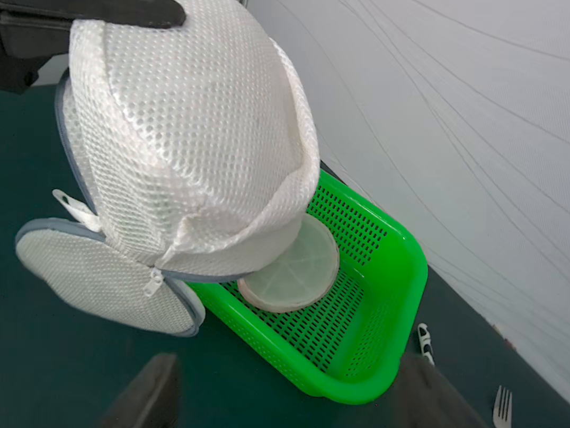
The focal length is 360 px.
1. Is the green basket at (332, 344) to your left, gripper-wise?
No.
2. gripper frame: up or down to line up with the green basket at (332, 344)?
Down.
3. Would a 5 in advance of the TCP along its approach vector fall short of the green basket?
Yes.
